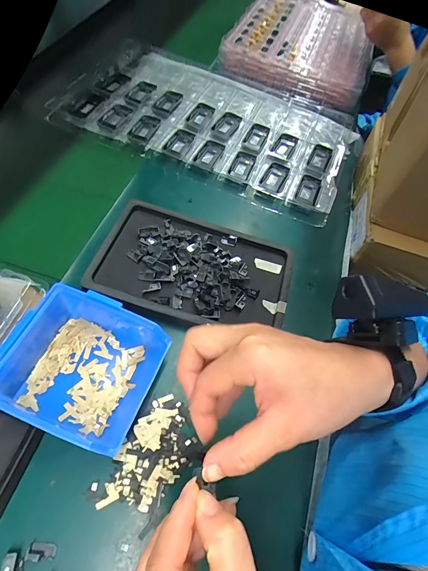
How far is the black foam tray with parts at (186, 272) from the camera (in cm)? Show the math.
Opposite edges: (100, 246), (287, 305)
Actual span ≈ 25.4 cm
Span in pixels = √((287 - 100)² + (305 - 246)²) = 196 px
Focal length ≈ 310 px
Distance = focal length · actual span / span in pixels = 310 · 25.4 / 196 = 40.2 cm
